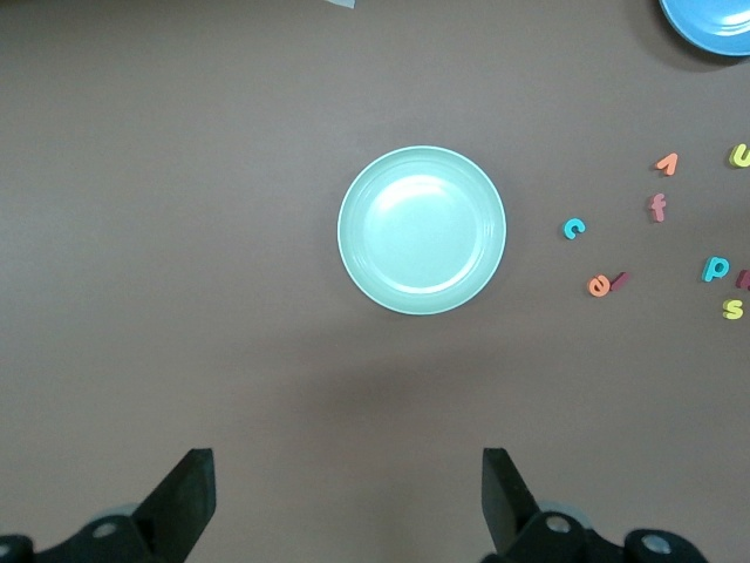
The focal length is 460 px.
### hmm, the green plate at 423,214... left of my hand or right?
right

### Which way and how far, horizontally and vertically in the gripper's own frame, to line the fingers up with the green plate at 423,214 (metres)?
right by 0.063 and up by 0.115

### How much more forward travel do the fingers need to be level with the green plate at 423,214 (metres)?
0.391

